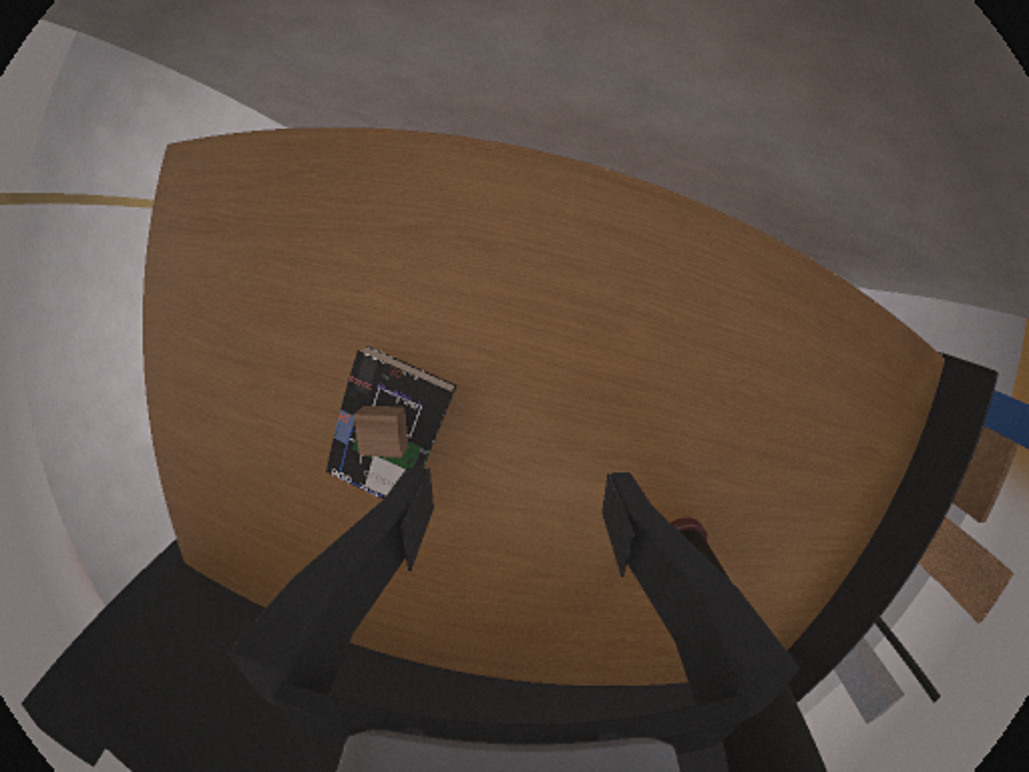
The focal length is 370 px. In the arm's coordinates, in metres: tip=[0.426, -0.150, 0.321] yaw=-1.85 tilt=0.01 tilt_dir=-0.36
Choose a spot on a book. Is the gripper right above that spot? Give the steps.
Book: pixel (386, 391)
Going straight down, the gripper lands at: (521, 353)
Offset right in the picture: about -0.157 m
Offset up in the picture: about -0.041 m
Picture right, in the arm's axes = (cos(yaw), sin(yaw)) = (cos(-1.85), sin(-1.85)) = (-0.276, -0.961)
Picture up, in the arm's axes = (-sin(yaw), cos(yaw)) = (0.961, -0.276)
Move = offset right * picture right + offset up * picture up = -0.157 * (-0.276, -0.961) + (-0.041) * (0.961, -0.276) = (0.004, 0.162) m
Goal = tip + move = (0.426, -0.150) + (0.004, 0.162) = (0.430, 0.012) m
Length of the move = sqrt(0.004^2 + 0.162^2) = 0.162 m
Lined up (within 0.02 m)? 0.162 >= 0.02, so no
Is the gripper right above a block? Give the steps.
Block: pixel (380, 431)
Going straight down, the gripper lands at: (521, 353)
Offset right in the picture: about -0.157 m
Offset up in the picture: about -0.078 m
Picture right, in the arm's axes = (cos(yaw), sin(yaw)) = (cos(-1.85), sin(-1.85)) = (-0.276, -0.961)
Picture up, in the arm's axes = (-sin(yaw), cos(yaw)) = (0.961, -0.276)
Move = offset right * picture right + offset up * picture up = -0.157 * (-0.276, -0.961) + (-0.078) * (0.961, -0.276) = (-0.032, 0.172) m
Goal = tip + move = (0.426, -0.150) + (-0.032, 0.172) = (0.394, 0.022) m
Length of the move = sqrt((-0.032)^2 + 0.172^2) = 0.175 m
Lined up (within 0.02 m)? 0.175 >= 0.02, so no
